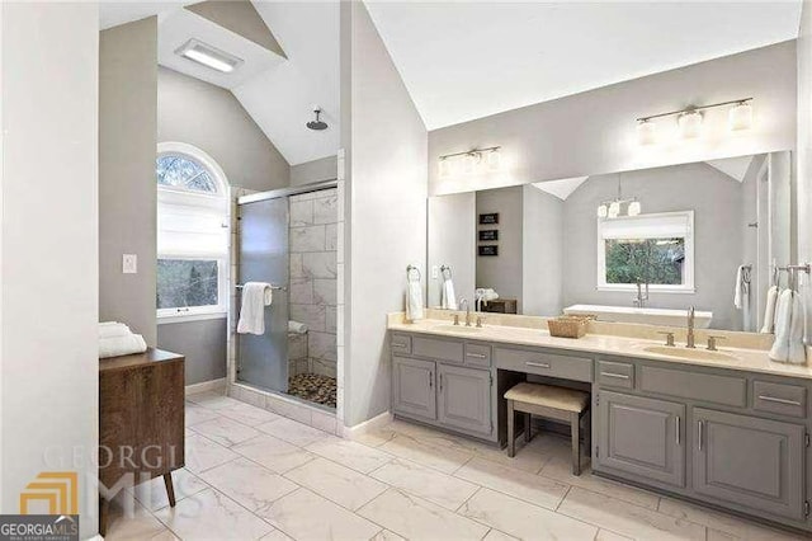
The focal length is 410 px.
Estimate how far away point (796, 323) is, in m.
2.035
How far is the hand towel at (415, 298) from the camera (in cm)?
346.1
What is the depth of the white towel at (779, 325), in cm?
207.2
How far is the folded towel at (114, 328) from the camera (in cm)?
218.6
